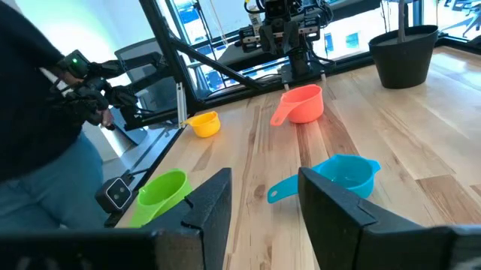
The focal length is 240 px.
1. How far do the arm's fingertips sit from the teal cup at <345, 175>? Tell me briefly.
About 23.9 cm.
